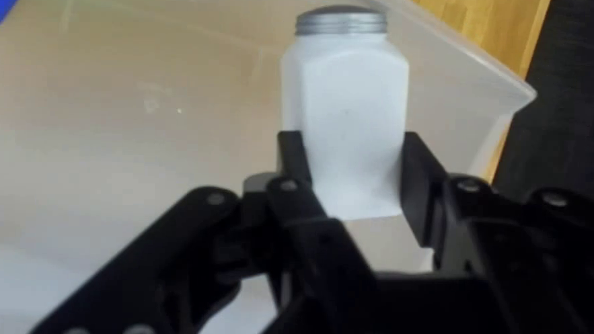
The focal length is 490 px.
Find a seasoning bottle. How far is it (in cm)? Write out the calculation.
Position in the image: (353, 117)
Opposite edges: (281, 113), (406, 113)
Size in the image = 406 - 281 = 125 px
True size ≈ 4.0 cm
Depth = focal length · true size / size in the image = 490 · 4.0 / 125 = 15.7 cm
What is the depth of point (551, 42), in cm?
150.9
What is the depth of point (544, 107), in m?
1.56
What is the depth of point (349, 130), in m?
0.15
